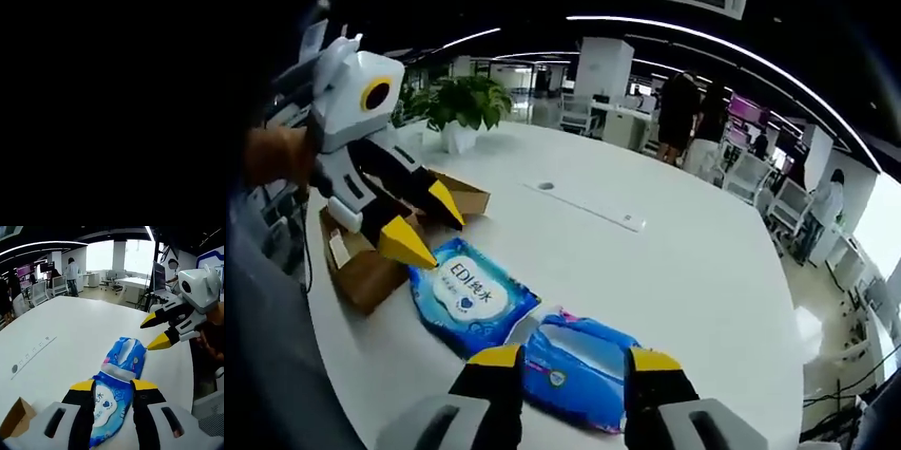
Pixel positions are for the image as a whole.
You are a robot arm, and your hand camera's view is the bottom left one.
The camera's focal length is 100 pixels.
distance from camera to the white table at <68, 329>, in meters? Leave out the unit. 0.428
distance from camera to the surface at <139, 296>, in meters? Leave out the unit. 2.647
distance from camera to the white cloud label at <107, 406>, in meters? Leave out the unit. 0.176
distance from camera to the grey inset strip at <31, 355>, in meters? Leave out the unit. 0.295
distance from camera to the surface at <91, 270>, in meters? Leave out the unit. 4.418
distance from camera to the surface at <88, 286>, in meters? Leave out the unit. 4.425
